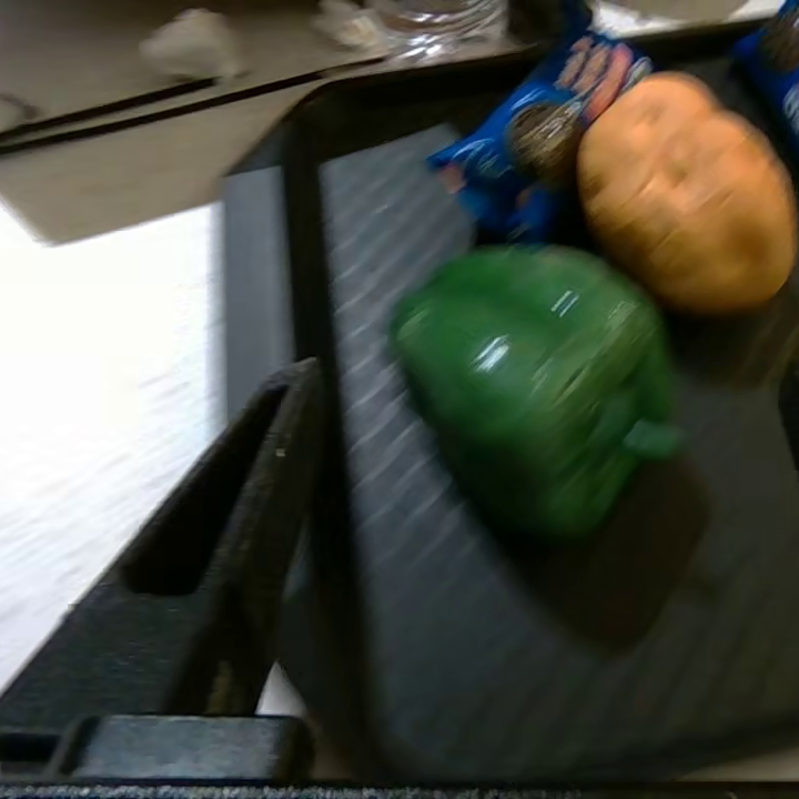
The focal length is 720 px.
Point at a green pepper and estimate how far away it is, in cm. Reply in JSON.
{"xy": [525, 334], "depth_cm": 20.3}
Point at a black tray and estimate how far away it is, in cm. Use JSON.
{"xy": [619, 656], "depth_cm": 22.7}
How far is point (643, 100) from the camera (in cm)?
24.6
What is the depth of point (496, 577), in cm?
24.2
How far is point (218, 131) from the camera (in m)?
0.371
